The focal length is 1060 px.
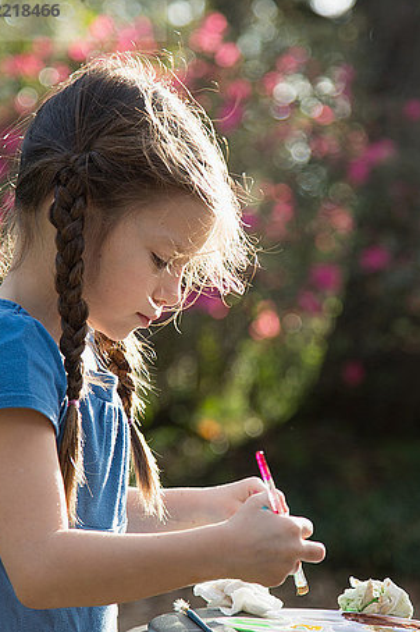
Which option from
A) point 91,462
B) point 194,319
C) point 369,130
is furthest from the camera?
point 369,130

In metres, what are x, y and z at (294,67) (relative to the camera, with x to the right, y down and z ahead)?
(0.39, -1.14, 4.91)

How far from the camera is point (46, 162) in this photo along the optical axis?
1303 millimetres

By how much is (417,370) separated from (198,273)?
14.5ft

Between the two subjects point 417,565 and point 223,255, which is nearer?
point 223,255

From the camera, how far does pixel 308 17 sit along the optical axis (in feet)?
19.7

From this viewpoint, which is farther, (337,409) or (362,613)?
(337,409)

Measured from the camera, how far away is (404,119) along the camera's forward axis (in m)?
5.42

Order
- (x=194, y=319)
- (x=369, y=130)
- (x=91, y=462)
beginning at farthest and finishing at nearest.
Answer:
1. (x=369, y=130)
2. (x=194, y=319)
3. (x=91, y=462)

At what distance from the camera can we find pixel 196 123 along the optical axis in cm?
145

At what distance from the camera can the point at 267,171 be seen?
464cm

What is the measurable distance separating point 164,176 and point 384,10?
5054 mm

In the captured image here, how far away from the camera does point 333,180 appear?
498 centimetres

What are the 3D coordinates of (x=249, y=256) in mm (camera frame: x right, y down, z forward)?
(175, -260, 4682)

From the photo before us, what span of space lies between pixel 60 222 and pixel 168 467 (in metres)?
3.98

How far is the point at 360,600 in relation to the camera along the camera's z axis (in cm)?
143

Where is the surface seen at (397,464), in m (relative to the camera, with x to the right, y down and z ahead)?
(0.94, 0.74, 5.26)

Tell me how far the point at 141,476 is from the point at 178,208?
0.39m

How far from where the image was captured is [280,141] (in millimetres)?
4691

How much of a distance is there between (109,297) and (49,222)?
0.12 metres

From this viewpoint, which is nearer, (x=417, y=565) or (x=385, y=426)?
(x=417, y=565)

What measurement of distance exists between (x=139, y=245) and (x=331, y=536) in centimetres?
376

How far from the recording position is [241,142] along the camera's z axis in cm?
458
